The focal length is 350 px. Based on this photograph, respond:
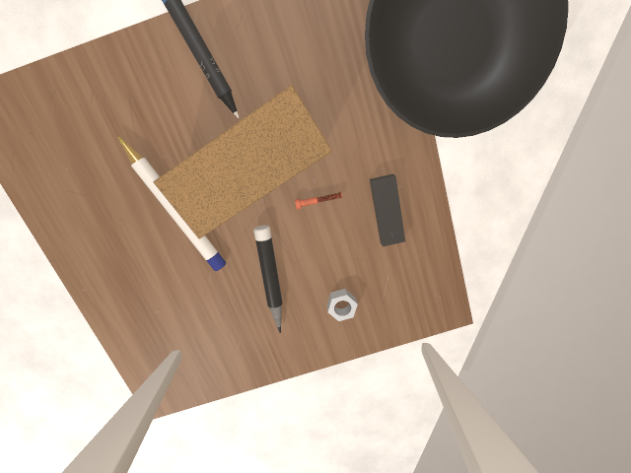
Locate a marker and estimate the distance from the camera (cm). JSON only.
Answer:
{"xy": [269, 272], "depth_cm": 32.0}

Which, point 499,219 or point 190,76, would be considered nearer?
point 190,76

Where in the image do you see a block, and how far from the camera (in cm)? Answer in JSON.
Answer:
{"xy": [387, 210], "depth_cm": 31.0}

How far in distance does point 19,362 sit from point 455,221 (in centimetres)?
45.5

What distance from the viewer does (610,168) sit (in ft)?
3.81

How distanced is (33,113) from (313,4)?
23.9 cm

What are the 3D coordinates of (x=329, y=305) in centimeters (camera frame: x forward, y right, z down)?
(33.5, 1.4, 6.6)

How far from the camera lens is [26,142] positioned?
11.39 inches

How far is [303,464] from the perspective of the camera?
16.42 inches

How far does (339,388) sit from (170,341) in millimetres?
186

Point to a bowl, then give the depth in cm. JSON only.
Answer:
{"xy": [461, 59], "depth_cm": 28.0}

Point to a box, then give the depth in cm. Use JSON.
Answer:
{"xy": [245, 163], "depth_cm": 23.0}

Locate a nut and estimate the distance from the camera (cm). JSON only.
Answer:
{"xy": [341, 311], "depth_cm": 34.6}

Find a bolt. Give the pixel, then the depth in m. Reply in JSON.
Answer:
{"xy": [316, 200], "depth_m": 0.308}

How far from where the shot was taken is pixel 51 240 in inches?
12.47

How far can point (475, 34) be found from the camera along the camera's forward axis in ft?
0.90

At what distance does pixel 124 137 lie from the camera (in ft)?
0.96

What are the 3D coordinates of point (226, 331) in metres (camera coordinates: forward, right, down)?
(0.354, -0.090, 0.096)

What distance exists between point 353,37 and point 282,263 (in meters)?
0.20

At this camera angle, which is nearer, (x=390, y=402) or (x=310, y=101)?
(x=310, y=101)

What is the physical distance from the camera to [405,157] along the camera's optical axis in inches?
12.08

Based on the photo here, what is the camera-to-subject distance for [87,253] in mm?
322

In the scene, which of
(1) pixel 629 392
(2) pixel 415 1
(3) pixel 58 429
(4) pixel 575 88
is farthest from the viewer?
(1) pixel 629 392
